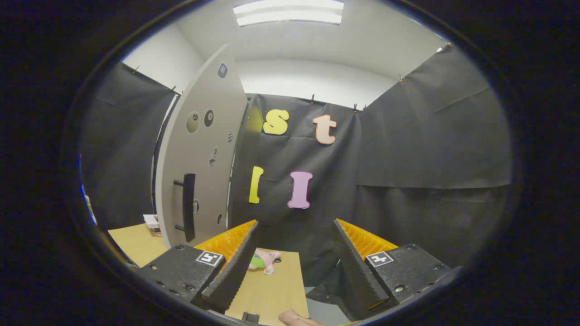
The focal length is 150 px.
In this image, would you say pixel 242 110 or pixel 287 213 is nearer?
pixel 242 110

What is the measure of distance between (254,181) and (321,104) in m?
0.86

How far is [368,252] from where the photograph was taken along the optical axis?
8.0 centimetres

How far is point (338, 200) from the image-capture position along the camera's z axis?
3.254ft

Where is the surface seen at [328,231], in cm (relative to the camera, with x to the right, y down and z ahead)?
(25.9, 57.2, 96.9)

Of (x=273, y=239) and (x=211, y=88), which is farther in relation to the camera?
(x=273, y=239)

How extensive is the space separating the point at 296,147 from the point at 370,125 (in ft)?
1.87

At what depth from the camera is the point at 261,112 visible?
3.388 ft

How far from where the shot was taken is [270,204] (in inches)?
39.50

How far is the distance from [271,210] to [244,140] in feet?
2.18

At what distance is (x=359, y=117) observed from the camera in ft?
3.40

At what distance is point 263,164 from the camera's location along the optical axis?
1027 millimetres

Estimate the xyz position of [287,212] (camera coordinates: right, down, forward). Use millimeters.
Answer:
(-51, 390, 997)

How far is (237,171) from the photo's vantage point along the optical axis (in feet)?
1.74

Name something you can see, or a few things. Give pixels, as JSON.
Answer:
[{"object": "shoe cabinet door", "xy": [201, 149]}]

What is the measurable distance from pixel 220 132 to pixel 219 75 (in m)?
0.19

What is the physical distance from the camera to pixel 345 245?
10.1cm

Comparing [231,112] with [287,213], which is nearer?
[231,112]
